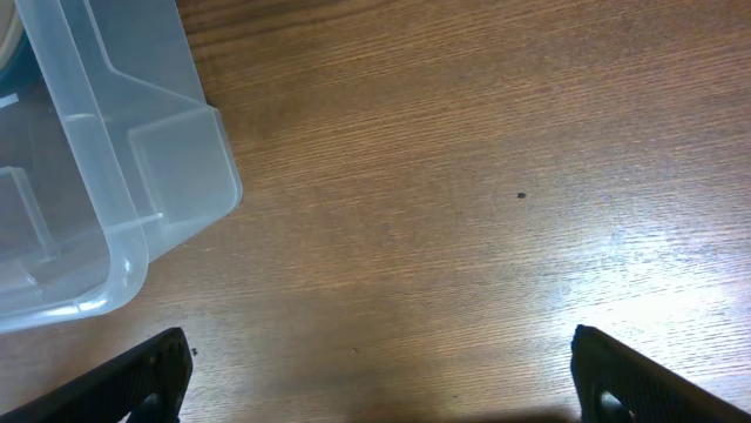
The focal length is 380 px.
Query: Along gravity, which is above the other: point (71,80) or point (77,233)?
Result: Point (71,80).
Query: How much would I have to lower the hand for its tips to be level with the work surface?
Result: 17.4 cm.
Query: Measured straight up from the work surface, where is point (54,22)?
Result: 13.3 cm.
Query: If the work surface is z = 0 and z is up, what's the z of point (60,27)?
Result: 13.2 cm.
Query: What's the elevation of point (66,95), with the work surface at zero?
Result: 13.5 cm.
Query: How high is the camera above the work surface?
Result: 26.0 cm.
